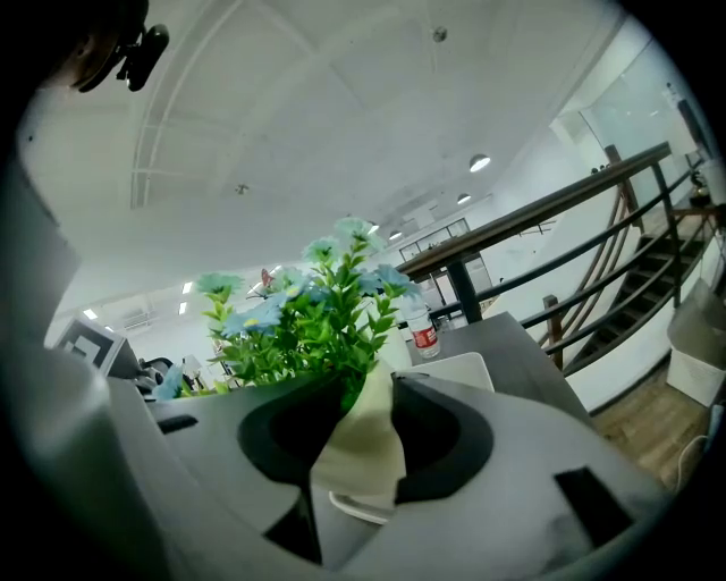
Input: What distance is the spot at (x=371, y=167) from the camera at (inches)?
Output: The depth is 136.7 in.
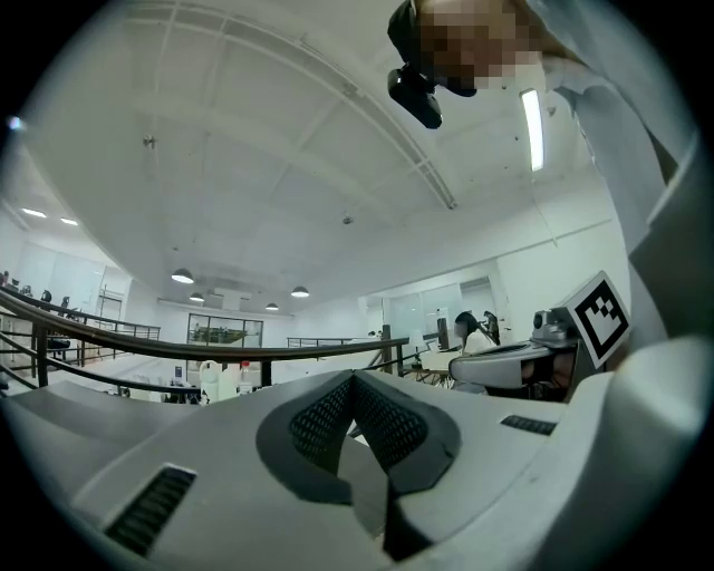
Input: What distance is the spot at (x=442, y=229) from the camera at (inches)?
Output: The depth is 125.9 in.
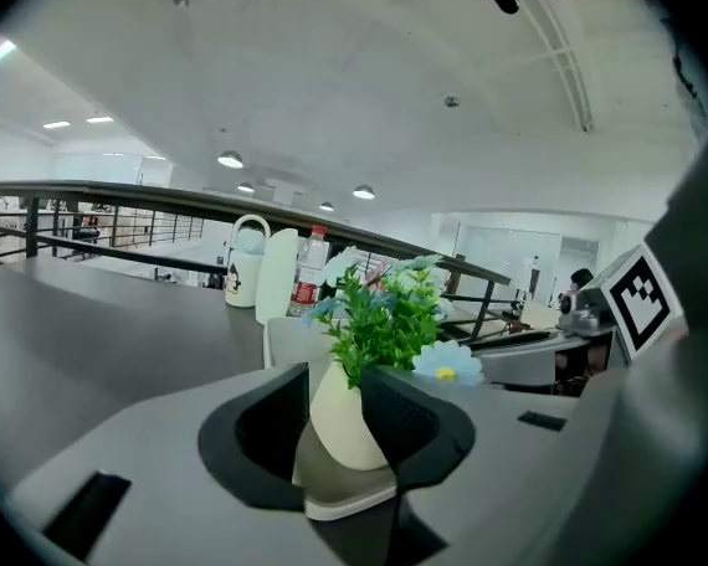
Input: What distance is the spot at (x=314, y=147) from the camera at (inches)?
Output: The depth is 150.6 in.
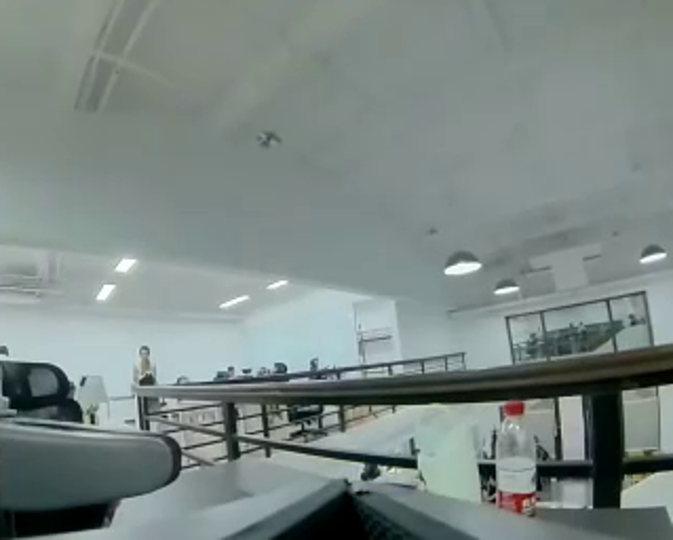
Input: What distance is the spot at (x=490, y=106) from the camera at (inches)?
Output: The depth is 120.2 in.
